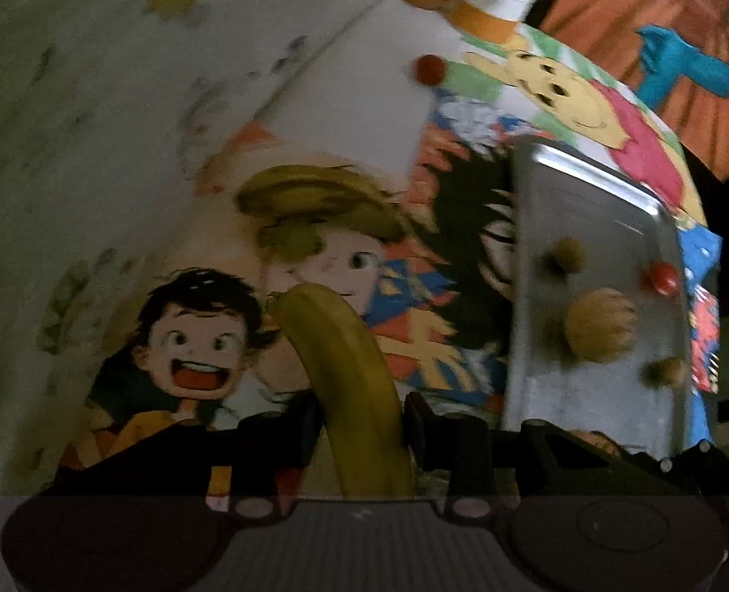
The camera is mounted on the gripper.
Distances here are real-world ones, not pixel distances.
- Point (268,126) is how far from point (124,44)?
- approx 7.3 inches
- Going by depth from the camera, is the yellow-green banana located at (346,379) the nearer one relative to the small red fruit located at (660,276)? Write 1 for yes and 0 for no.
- 1
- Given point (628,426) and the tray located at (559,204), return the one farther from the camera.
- The tray located at (559,204), I'd say.
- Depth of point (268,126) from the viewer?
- Estimated at 10.1 inches.
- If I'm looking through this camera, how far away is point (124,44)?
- Roughly 3.1 inches from the viewpoint.
